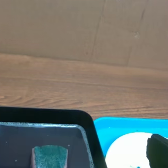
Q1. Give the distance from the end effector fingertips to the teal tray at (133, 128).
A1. 28.8 centimeters

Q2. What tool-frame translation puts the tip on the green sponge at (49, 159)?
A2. Left by 2.3 centimeters; down by 12.3 centimeters; forward by 8.7 centimeters

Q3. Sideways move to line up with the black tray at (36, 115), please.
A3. Left by 5.5 centimeters

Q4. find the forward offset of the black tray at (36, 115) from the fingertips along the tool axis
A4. 17.2 centimeters

